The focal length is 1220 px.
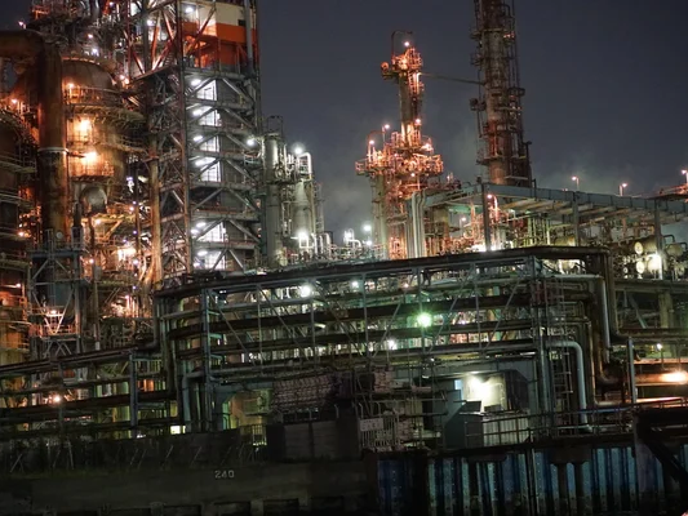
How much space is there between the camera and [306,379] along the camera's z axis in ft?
166

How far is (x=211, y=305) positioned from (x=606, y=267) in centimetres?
1807

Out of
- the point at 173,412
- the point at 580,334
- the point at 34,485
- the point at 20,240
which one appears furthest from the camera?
the point at 20,240

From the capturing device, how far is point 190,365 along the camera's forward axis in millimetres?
58506

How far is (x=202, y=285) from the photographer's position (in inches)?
2192

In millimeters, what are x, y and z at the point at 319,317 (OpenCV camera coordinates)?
(-1107, 2710, 55180)

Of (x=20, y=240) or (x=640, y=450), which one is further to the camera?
(x=20, y=240)

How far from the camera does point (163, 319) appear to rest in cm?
5809

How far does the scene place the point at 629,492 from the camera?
42987 millimetres

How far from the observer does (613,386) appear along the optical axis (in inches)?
2109

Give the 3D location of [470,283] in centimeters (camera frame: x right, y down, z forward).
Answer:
(550, 110, 5323)

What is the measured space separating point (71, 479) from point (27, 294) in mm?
34759

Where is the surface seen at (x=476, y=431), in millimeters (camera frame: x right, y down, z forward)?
(5396, 7047, 49669)

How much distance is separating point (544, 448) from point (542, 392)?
359 inches

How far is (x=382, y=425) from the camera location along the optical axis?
4720cm

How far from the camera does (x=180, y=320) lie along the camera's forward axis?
2404 inches

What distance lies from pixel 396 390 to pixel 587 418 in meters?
8.53

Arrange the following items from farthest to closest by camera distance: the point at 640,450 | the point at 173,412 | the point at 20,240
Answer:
the point at 20,240
the point at 173,412
the point at 640,450

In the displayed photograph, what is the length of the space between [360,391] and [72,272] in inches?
1370

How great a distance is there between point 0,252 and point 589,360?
40485mm

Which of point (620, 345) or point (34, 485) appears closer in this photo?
point (34, 485)

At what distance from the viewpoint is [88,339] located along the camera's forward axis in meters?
78.1
